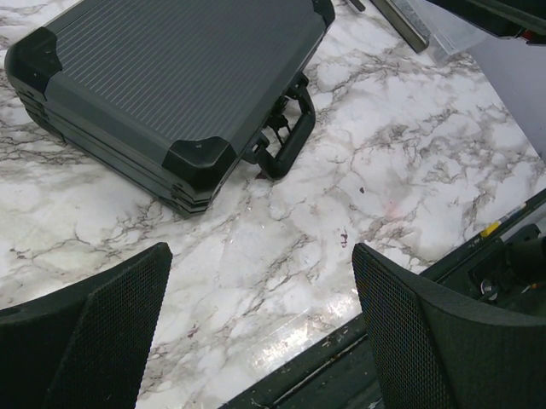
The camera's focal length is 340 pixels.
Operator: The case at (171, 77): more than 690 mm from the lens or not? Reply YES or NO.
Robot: NO
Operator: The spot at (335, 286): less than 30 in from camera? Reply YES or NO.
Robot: YES
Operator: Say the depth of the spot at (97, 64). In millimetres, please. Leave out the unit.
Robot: 291
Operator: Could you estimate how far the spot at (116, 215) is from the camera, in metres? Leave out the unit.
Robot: 0.350
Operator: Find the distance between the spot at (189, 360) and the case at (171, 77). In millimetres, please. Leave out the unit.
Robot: 275
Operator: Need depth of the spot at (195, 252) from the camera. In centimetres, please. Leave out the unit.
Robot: 36.6
